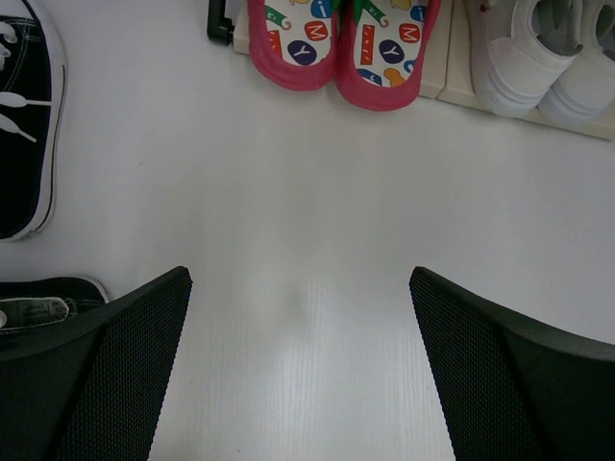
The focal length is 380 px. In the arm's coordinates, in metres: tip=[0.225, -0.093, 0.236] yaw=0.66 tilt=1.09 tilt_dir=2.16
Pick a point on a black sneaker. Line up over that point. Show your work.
Black sneaker: pixel (33, 60)
Spot straight below the gripper: (272, 297)
Offset right in the picture ≈ -0.222 m
Offset up in the picture ≈ 0.211 m
Picture right, in the arm's axes = (cos(yaw), sin(yaw)) = (cos(0.66), sin(0.66)) = (0.790, 0.613)
Picture up, in the arm's axes = (-sin(yaw), cos(yaw)) = (-0.613, 0.790)
Move = offset right × picture right + offset up × picture up = -0.222 × (0.790, 0.613) + 0.211 × (-0.613, 0.790) = (-0.305, 0.031) m
Goal = tip + move = (0.225, -0.093) + (-0.305, 0.031) = (-0.080, -0.062) m
Distance to move = √((-0.305)² + 0.031²) = 0.307 m
Lined up before the move (within 0.02 m)? 0.307 ≥ 0.02, so no
